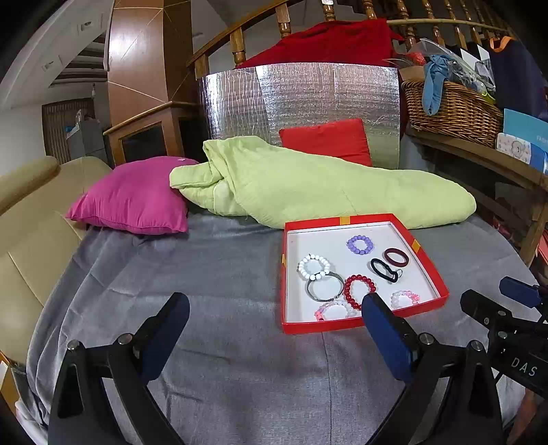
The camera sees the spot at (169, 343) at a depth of 8 centimeters.
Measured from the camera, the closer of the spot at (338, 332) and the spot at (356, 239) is the spot at (338, 332).
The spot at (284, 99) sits 85 centimeters from the camera.
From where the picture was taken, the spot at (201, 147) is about 99 centimeters away.
